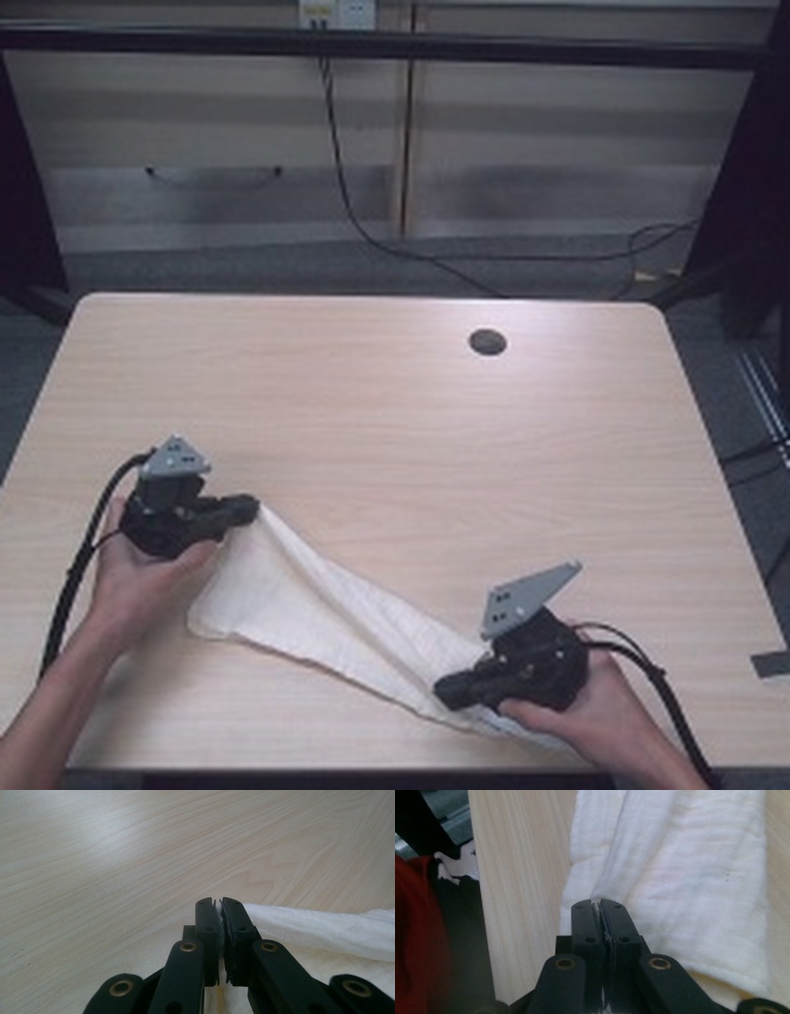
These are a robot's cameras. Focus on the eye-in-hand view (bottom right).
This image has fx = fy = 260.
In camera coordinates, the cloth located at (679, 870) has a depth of 11 cm.
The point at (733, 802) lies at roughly 13 cm from the camera.
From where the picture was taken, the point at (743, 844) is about 12 cm away.
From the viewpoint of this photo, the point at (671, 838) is 13 cm away.
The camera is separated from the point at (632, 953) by 7 cm.
